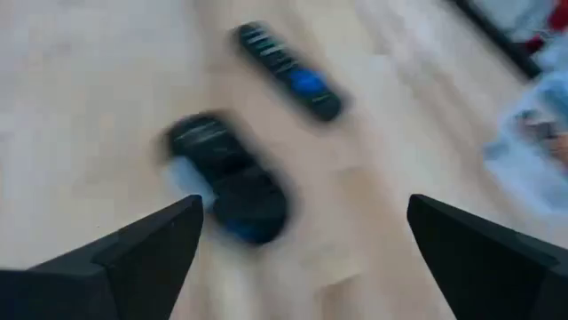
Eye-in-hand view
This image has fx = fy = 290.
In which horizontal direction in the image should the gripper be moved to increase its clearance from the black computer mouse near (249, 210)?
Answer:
Right
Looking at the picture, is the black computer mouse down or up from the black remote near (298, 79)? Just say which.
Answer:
Down
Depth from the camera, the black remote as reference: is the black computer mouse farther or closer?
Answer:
Closer
